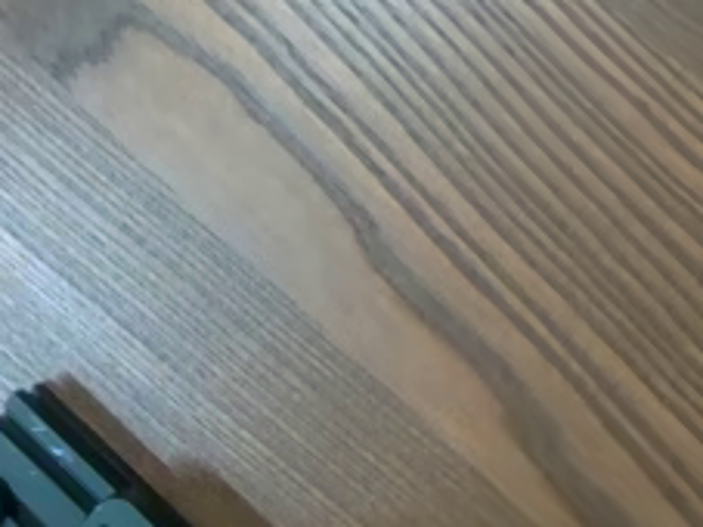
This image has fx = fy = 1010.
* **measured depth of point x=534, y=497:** 0.349 metres.
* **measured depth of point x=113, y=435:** 0.380 metres.
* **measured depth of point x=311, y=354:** 0.363 metres.
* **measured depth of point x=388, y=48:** 0.353 metres.
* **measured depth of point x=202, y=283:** 0.371 metres.
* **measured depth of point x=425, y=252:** 0.353 metres.
